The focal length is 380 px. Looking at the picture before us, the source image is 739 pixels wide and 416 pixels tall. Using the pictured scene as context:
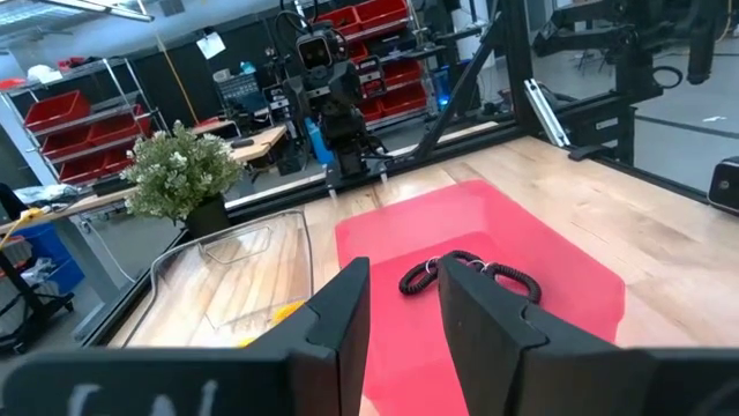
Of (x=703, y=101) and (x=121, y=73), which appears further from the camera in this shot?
(x=121, y=73)

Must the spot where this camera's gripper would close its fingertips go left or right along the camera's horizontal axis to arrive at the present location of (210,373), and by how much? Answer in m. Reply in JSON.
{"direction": "left", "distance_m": 0.025}

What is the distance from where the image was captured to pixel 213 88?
4444mm

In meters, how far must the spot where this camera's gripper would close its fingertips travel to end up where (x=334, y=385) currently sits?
0.06

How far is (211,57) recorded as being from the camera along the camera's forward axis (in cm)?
436.6

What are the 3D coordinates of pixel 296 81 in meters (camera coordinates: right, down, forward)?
(-0.115, -0.195, 0.559)

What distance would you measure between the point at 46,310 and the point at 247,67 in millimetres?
2983

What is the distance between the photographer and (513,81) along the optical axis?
74.2cm

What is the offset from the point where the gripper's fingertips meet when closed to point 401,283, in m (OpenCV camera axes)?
(0.022, 0.061, 0.306)

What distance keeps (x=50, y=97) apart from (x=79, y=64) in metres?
0.49

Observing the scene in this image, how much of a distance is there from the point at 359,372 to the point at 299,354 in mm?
47

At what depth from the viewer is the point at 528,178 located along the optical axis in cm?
58.9

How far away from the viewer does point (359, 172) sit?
77.2 cm

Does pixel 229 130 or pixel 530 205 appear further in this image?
pixel 229 130

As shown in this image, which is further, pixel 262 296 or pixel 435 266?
pixel 262 296

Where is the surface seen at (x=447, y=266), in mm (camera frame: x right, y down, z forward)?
(20, 14, 99)

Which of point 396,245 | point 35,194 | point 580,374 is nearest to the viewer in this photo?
point 580,374

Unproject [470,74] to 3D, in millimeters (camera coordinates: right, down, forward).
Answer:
(193, -271, 737)

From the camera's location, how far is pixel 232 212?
0.80 meters

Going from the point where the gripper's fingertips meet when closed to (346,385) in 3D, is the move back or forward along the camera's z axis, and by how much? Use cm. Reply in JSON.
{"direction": "back", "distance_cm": 4.5}

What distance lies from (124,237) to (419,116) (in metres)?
3.43

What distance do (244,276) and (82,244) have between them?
287.0 cm

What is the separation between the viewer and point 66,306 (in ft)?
9.36

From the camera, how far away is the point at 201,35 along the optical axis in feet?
14.08

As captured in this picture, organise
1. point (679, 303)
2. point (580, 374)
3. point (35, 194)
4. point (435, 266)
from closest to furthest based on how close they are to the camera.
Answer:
point (580, 374) → point (679, 303) → point (435, 266) → point (35, 194)

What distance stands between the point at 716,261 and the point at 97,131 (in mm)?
5284

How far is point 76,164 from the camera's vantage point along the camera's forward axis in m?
4.23
